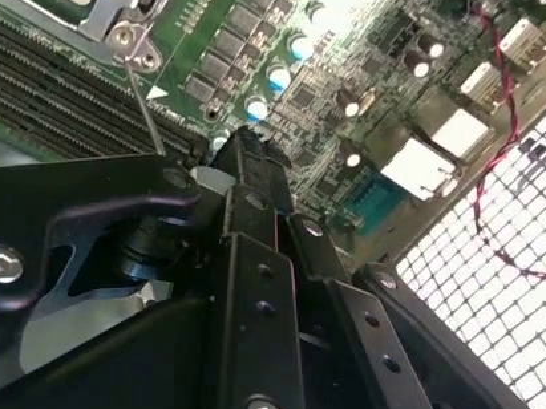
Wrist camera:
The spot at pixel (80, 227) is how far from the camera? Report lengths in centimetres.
8.7cm
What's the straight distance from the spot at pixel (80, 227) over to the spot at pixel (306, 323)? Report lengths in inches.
1.8in
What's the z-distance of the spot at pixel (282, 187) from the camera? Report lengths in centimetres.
14.1cm
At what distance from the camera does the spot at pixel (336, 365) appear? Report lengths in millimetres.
88mm
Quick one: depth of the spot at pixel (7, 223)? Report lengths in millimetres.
73mm
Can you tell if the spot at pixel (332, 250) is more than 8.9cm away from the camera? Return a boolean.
true
